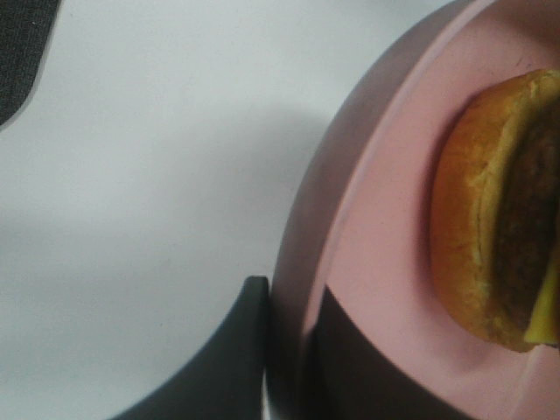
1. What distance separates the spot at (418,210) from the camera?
approximately 0.149 m
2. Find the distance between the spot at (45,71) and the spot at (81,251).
approximately 0.096 m
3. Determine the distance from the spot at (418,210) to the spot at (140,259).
approximately 0.176 m
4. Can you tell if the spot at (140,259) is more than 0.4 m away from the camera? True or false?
false
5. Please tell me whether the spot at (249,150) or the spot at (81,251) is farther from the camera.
the spot at (249,150)
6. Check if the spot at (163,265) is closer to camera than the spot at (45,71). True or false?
false
